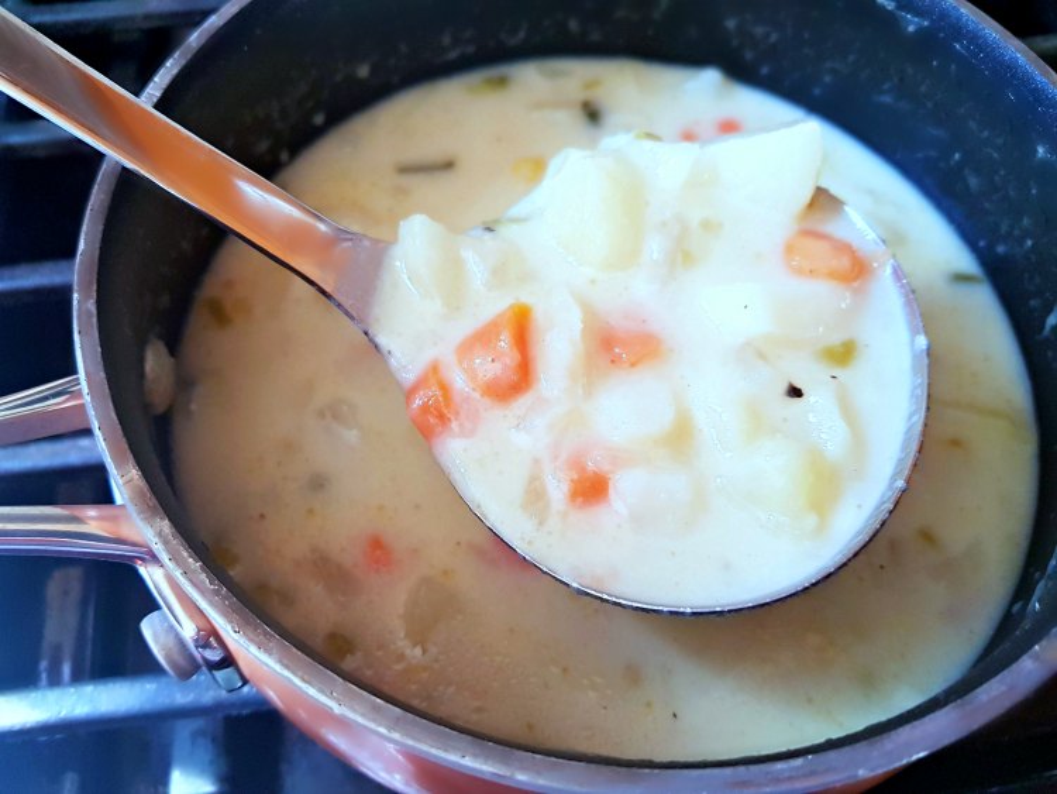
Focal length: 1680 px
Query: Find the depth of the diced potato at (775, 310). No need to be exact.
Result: Depth: 28 centimeters.
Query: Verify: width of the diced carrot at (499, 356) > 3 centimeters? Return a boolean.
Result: false
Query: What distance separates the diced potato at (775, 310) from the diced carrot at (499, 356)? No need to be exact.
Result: Somewhere around 5 centimeters.
